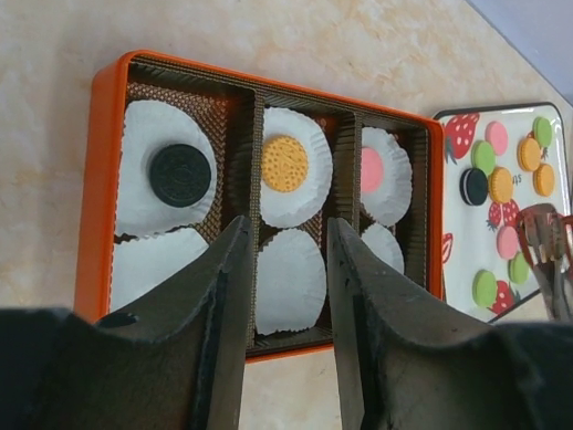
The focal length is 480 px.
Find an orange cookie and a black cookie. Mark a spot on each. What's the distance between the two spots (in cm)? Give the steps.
Orange cookie: pixel (500, 178), depth ≈ 62.6 cm
Black cookie: pixel (178, 170), depth ≈ 34.8 cm
Difference across the image ≈ 35.9 cm
Depth difference = 62.6 − 34.8 = 27.8 cm
Straight-line distance = √(difference across the image² + depth difference²) = √(35.9² + 27.8²) = 45.4 cm
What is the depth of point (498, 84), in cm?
65.8
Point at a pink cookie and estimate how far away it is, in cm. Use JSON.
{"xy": [497, 136], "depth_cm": 63.3}
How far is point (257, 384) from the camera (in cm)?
39.4
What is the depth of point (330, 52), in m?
0.464
